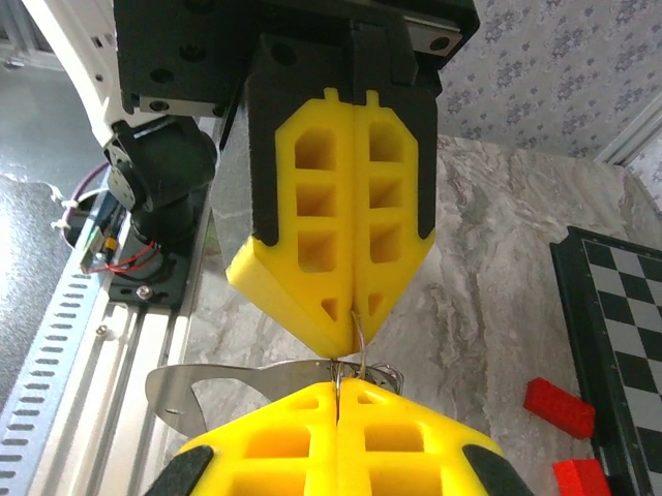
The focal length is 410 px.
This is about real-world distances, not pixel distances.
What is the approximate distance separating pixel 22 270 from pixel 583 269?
63.2cm

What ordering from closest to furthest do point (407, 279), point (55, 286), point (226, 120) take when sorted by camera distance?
1. point (407, 279)
2. point (226, 120)
3. point (55, 286)

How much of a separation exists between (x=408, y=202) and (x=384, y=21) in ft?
0.155

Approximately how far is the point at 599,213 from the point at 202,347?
63.1cm

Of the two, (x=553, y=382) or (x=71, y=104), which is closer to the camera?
(x=553, y=382)

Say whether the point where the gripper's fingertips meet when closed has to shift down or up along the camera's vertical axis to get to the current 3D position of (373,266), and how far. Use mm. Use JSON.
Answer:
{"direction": "up", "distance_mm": 31}

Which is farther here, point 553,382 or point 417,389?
point 553,382

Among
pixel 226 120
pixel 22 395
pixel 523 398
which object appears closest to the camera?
pixel 226 120

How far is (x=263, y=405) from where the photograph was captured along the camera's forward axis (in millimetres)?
369

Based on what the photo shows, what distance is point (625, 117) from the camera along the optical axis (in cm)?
72.7

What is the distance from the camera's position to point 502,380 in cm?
43.5

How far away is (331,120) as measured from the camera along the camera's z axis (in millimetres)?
94

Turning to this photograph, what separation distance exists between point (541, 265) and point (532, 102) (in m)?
0.320

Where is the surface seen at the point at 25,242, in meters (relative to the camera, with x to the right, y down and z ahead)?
(-0.316, -0.006, 0.412)

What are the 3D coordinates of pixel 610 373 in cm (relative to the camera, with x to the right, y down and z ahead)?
(29.4, 13.2, 42.2)

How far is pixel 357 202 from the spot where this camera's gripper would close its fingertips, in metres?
0.047

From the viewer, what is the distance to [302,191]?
0.308ft

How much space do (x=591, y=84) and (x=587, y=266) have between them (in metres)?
0.357

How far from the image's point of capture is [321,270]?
3.93 inches

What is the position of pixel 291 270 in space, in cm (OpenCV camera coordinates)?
(-0.9, 0.5, 9.2)

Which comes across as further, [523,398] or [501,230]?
[501,230]

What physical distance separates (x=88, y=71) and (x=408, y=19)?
300 mm

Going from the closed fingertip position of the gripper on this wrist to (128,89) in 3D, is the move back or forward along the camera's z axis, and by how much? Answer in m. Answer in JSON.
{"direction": "forward", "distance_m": 0.018}

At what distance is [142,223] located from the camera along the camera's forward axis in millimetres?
405

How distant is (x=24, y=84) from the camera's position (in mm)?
538

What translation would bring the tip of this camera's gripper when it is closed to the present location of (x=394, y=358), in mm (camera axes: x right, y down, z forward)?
(64, 80, 331)

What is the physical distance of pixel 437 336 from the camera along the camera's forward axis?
0.450m
